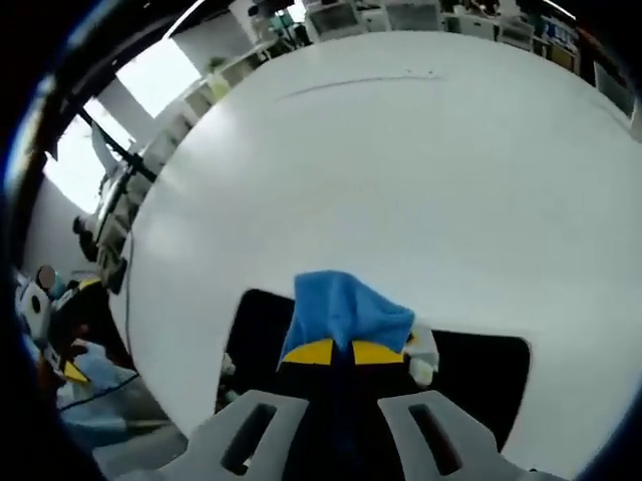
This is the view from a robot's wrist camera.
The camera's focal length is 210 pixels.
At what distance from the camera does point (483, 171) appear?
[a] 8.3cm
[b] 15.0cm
b
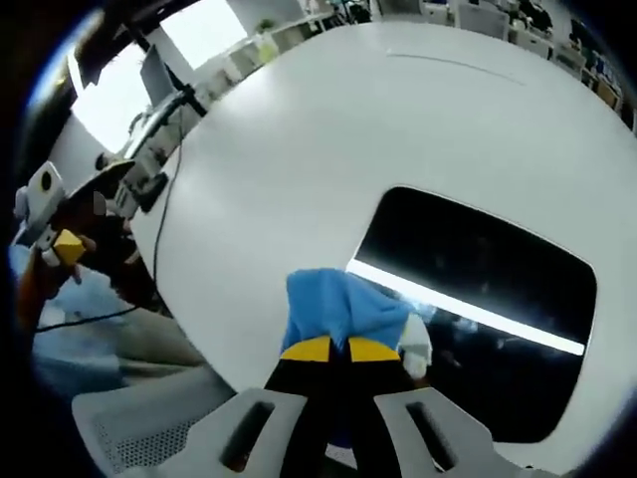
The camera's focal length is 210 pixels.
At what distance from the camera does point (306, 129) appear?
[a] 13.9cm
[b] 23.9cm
b
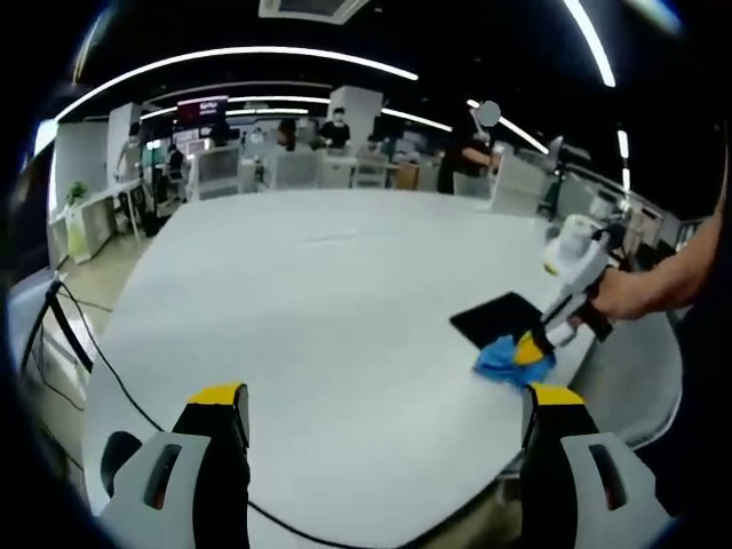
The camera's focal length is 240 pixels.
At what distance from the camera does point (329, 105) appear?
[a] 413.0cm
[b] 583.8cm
a
